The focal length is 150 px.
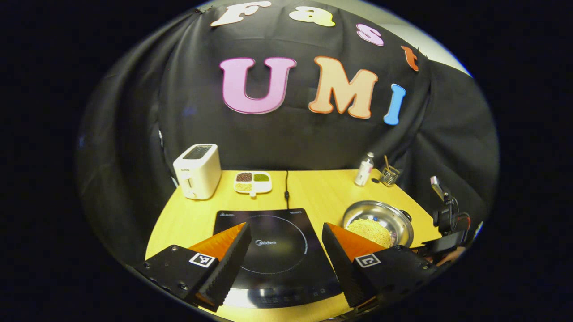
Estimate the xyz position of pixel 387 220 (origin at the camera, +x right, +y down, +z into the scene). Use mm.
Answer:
(343, 225, 361)

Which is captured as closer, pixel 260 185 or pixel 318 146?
pixel 260 185

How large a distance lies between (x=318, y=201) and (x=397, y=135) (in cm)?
69.1

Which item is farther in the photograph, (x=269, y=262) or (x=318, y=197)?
(x=318, y=197)

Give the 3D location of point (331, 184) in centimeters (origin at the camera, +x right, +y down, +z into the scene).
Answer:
(20.3, 11.3, 61.6)

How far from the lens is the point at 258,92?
0.506m

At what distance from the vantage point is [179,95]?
0.451 meters

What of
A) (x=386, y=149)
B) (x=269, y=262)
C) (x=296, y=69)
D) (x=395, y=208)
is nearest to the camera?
(x=269, y=262)

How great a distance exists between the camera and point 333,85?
487mm

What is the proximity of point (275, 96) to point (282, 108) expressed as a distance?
0.208 ft

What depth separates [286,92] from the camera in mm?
513

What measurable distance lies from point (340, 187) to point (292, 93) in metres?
0.500

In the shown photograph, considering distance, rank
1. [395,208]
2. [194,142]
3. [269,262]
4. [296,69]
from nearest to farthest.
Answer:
[269,262] → [395,208] → [296,69] → [194,142]

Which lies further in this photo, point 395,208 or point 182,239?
point 395,208

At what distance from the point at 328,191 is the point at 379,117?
518 mm

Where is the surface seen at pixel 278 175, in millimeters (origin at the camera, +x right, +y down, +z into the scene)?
(-41, 70, 660)

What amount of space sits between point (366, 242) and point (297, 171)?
0.617 metres

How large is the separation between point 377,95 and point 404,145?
46.2 cm

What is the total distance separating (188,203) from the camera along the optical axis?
41.2 cm

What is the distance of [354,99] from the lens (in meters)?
0.533

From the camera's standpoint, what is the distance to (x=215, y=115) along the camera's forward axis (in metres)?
0.538

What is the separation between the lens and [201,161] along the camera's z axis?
424mm

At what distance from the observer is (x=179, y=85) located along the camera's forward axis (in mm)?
424
